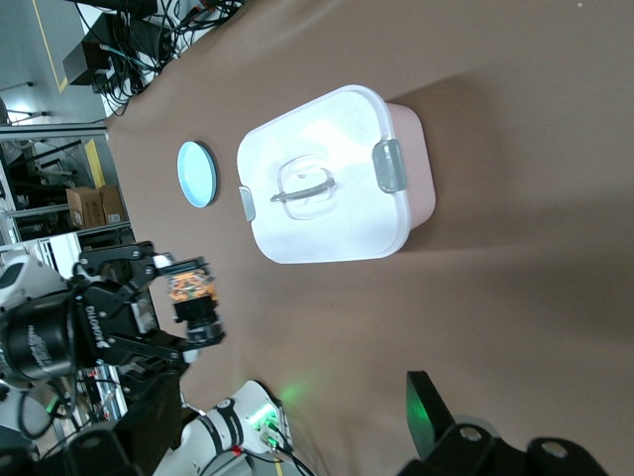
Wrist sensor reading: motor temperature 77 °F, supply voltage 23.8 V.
Question: Farther one, the surface at (294, 383) or the surface at (225, 367)?
Answer: the surface at (225, 367)

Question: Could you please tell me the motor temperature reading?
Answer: The motor temperature reading is 77 °F.

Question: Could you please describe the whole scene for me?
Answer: A large storage container with a white lid and grey clips sits on a plain brown surface, with a small round light-blue object beside it. Parts of robotic arms and a dark gripper appear along the left and bottom of the view. Tangled black cables and cardboard boxes are visible in the background at the left.

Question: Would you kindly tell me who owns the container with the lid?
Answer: Sorry, the photo can't show that.

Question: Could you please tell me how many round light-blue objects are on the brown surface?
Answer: There is one round light-blue object on the surface.

Question: Measure the straight-line distance from the surface at (603, 198) to the point at (190, 287). [millimetres]
Answer: 490mm

Question: Tell me the distance from the viewpoint to the point at (190, 287). [millimetres]
Answer: 321mm

